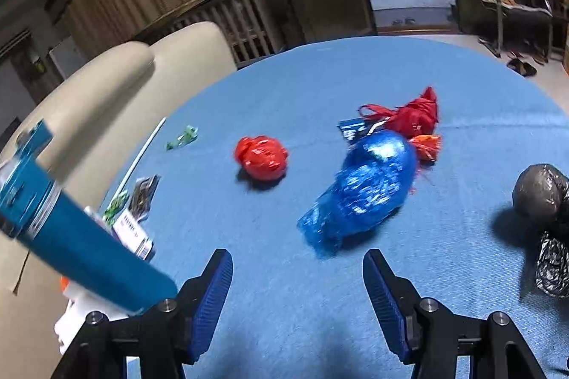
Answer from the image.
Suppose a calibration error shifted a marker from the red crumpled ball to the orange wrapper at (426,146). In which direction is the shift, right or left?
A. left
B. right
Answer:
B
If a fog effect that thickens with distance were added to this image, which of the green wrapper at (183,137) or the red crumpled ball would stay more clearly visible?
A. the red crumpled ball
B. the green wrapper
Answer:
A
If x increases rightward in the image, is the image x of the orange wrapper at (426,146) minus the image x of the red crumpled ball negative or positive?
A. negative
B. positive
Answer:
B
